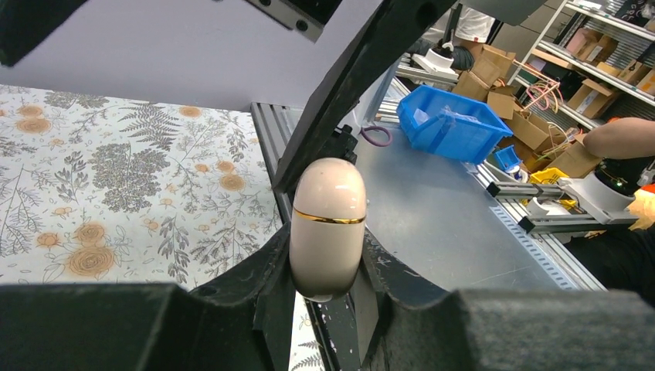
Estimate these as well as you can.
### Which is at a greater distance from the camera, point x=517, y=49 or point x=325, y=191?
point x=517, y=49

### How much distance lies between point x=436, y=91 and point x=81, y=311, point to point (centimeters)?
92.3 cm

### What's the range from the camera to point x=570, y=96 (centimeters)?
357.1 cm

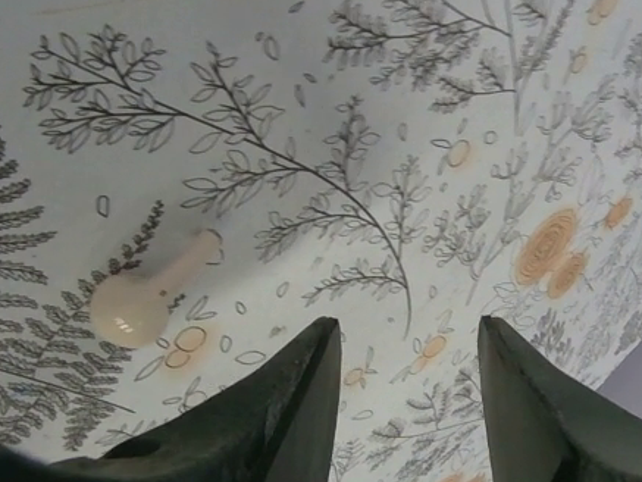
### Which is at a greater distance from the camera, point x=441, y=278 or point x=254, y=78?
point x=441, y=278

### How much distance lies between point x=235, y=157 and point x=553, y=141, point to point (centimeters)?
12.7 cm

### What's the range from the camera to point x=600, y=165 (centimeters)?
25.2 cm

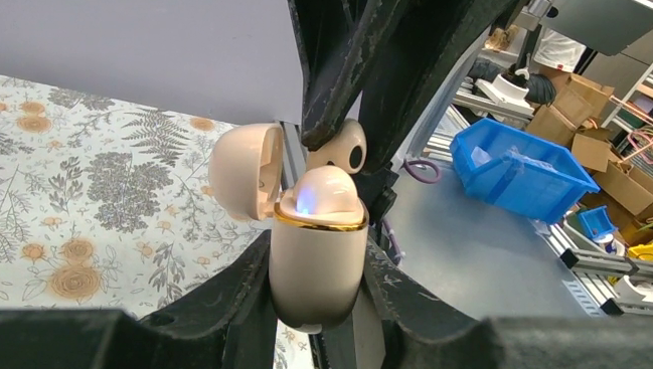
### Which is at a greater distance from the camera, point x=602, y=167 or point x=266, y=19?
point x=602, y=167

### How much distance lies between point x=437, y=275 and point x=569, y=306, point to point (centimeters)?
23.8 cm

### What's the range from the camera to point x=437, y=275 (centimeters)?
62.0 cm

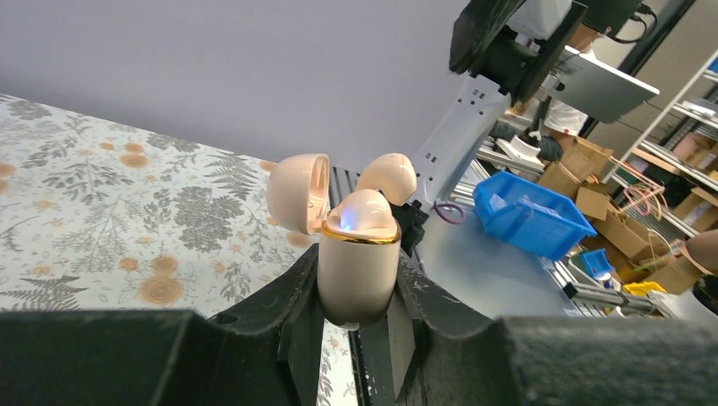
### Which is at a greater distance from the camera, point x=369, y=150 or point x=26, y=180?
point x=369, y=150

### How much distance lies between point x=556, y=260 and point x=393, y=246, point to point (centimeters)?
92.3 cm

### What's the range from the camera to point x=556, y=260 (centimeters)?
88.1 cm

